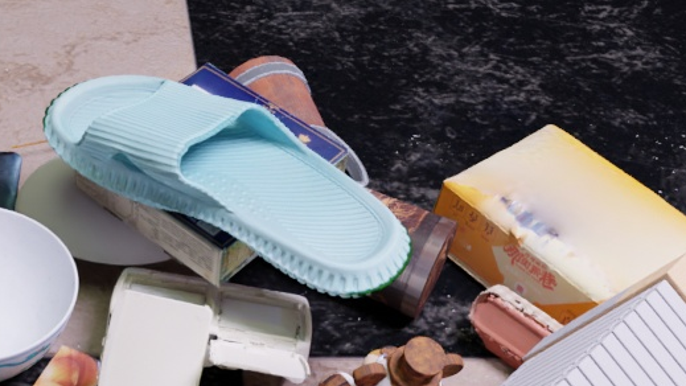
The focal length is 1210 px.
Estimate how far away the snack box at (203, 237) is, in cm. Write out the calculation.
Endpoints: (74, 181), (359, 164)
True size: about 20.9 cm
Size in the image = sqrt((359 - 74)^2 + (181 - 164)^2) = 286 px
Distance from the camera = focal length * true size / size in the image = 1210 * 20.9 / 286 = 88.4 cm
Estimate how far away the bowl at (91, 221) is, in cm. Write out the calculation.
Endpoints: (38, 167), (150, 265)
True size: about 11.5 cm
Size in the image = sqrt((150 - 38)^2 + (265 - 167)^2) = 149 px
Distance from the camera = focal length * true size / size in the image = 1210 * 11.5 / 149 = 93.4 cm
